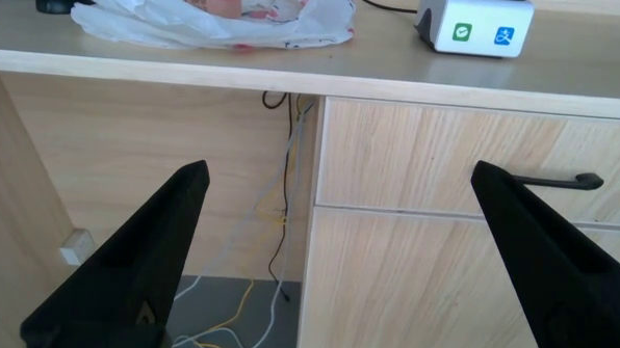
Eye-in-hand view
how much behind the point at (470, 228) is the point at (476, 319)
(Unit: m)
0.107 m.
If you stretched a string from the point at (479, 45) straight to the point at (470, 228), how long would it be, in m?
0.208 m.
Which of the point at (36, 162) and the point at (566, 52) is at the greater distance from the camera?
The point at (36, 162).
